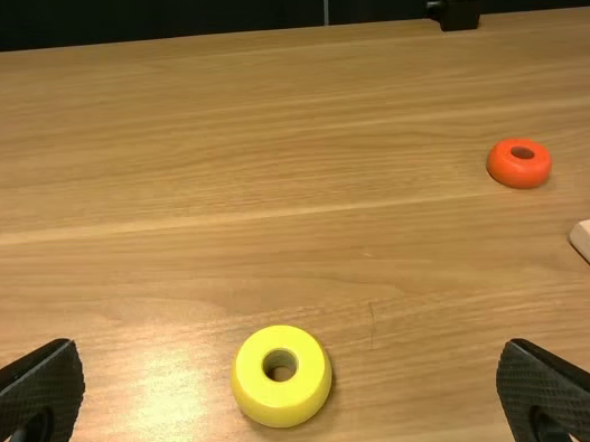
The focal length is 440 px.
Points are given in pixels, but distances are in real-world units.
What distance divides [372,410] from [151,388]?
0.11 m

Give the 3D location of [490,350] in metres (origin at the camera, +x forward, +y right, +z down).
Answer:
(0.232, 0.102, 0.068)

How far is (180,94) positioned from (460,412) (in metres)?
0.38

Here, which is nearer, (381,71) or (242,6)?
(381,71)

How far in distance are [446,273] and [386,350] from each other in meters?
0.07

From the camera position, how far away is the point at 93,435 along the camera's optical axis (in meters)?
0.20

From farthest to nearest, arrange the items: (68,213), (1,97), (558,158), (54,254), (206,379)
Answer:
(1,97) > (558,158) > (68,213) > (54,254) > (206,379)

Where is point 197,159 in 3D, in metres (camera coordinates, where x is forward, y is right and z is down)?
(0.363, -0.081, -0.051)

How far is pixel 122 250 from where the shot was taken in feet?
0.95

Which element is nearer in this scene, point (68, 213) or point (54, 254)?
point (54, 254)

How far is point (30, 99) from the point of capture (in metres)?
0.45

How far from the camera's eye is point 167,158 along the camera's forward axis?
1.198ft

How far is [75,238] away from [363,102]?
0.28m

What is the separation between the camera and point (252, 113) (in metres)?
0.41

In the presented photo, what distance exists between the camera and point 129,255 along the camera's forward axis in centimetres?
28.6

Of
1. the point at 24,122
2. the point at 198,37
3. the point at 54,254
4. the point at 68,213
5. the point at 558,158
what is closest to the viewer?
the point at 54,254

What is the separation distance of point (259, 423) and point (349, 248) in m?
0.12

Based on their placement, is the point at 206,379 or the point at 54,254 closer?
the point at 206,379

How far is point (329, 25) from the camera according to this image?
1.864 ft

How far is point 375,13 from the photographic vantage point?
0.60 m

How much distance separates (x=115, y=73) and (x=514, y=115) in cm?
41.9

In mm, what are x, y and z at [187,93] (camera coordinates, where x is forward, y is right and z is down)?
(448, -111, -132)

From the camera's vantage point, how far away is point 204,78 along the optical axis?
1.543ft
